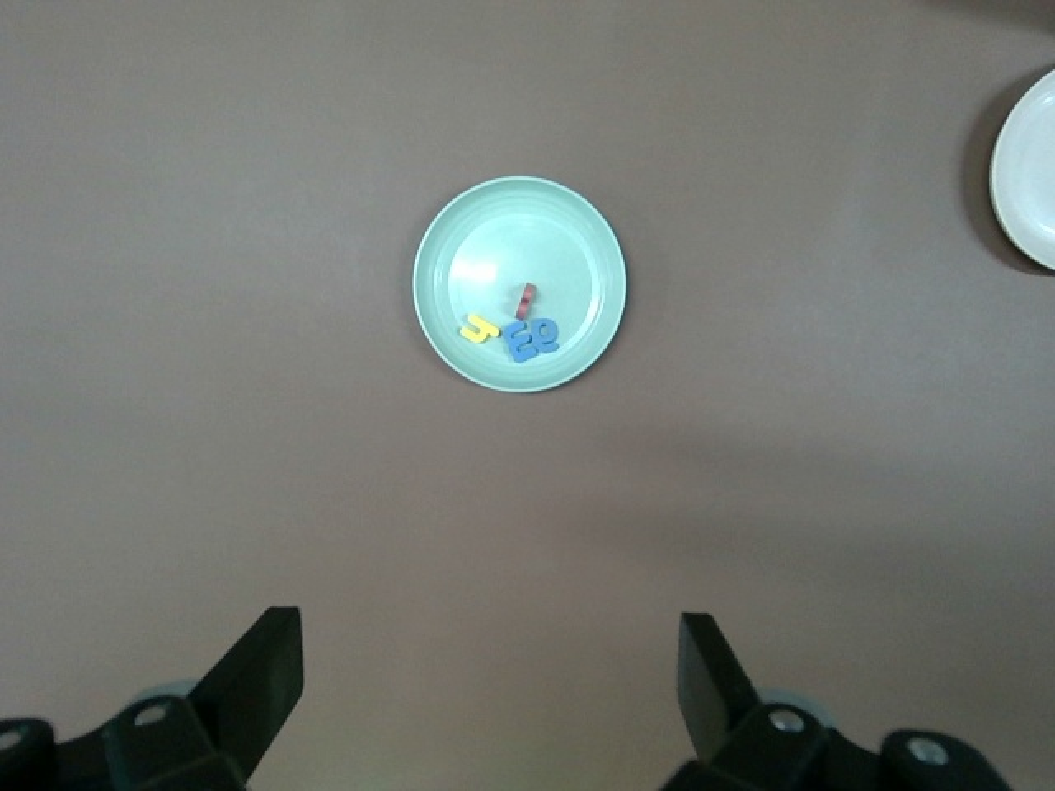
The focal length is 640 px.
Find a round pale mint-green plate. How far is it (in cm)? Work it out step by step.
Position in the image: (515, 231)
Edges: (520, 177), (520, 391)
Apparent size = 391 - 177 = 214 px
True size ≈ 19.8 cm
Depth = focal length * true size / apparent size = 640 * 19.8 / 214 = 59.2 cm
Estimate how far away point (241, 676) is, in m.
0.118
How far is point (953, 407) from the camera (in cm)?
63.8
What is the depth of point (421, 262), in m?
0.595
